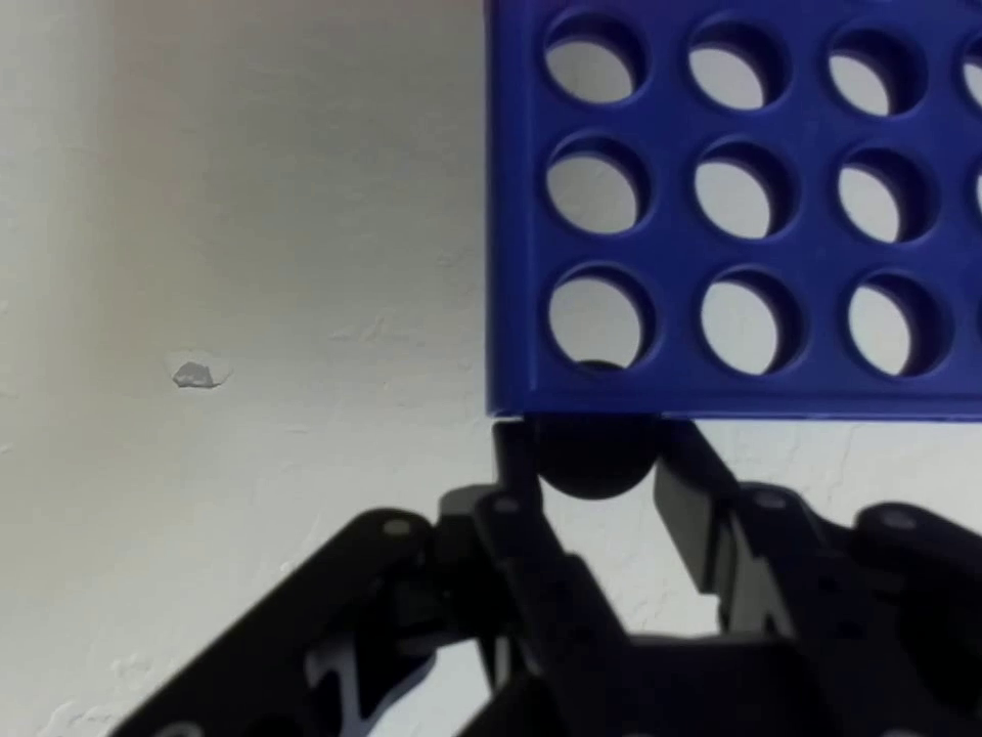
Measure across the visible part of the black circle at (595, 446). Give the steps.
Physical span ≈ 1.9 cm
Opposite edges: (595, 416), (595, 500)
Apparent span = 500 − 416 = 84 px
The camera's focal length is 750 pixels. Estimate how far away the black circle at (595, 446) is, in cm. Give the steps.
Distance = focal length × physical span / apparent span = 750 × 1.9 / 84 = 17.0 cm
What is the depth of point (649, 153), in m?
0.178
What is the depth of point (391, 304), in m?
0.262
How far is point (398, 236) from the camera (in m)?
0.266
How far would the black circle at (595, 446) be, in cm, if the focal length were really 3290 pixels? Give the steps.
Distance = focal length × physical span / apparent span = 3290 × 1.9 / 84 = 74.4 cm
